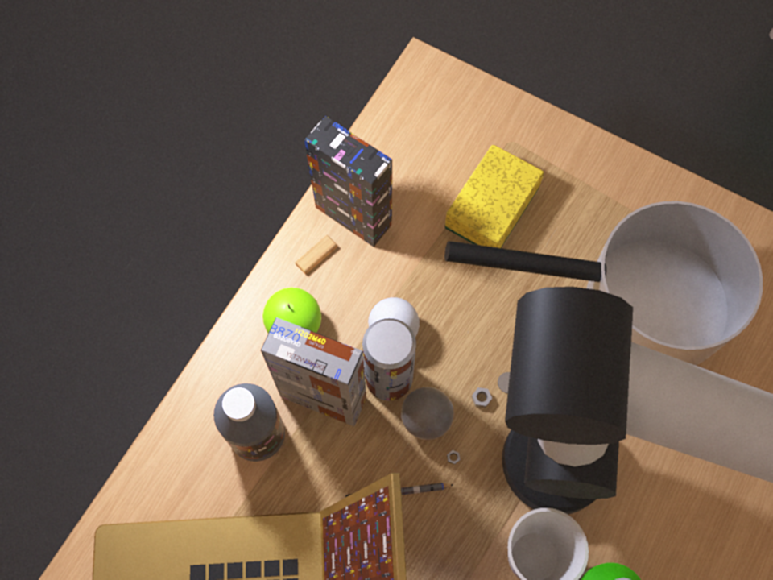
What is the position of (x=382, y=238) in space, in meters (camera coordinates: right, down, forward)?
(-0.005, -0.062, 1.089)

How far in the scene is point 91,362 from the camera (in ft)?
5.743

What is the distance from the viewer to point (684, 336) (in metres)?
1.039

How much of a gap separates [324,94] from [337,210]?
3.169ft

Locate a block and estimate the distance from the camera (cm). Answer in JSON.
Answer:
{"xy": [316, 254], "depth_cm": 107.0}

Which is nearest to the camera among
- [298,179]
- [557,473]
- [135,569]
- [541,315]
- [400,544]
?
[541,315]

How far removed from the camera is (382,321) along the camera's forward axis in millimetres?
909

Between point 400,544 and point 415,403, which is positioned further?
point 415,403

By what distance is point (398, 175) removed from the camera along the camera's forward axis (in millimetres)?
1119

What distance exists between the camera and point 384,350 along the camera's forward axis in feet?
2.944

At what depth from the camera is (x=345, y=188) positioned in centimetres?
99.0

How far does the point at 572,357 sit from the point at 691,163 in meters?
1.402

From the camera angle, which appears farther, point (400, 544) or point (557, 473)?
point (557, 473)

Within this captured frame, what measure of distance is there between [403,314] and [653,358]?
1.209 ft

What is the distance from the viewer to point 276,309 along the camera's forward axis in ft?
3.263

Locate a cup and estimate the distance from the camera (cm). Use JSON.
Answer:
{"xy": [547, 546], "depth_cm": 95.7}

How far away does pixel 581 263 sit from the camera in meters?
0.969

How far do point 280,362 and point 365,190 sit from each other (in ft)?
0.693

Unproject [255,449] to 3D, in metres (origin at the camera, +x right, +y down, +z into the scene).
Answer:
(-0.134, 0.164, 0.938)
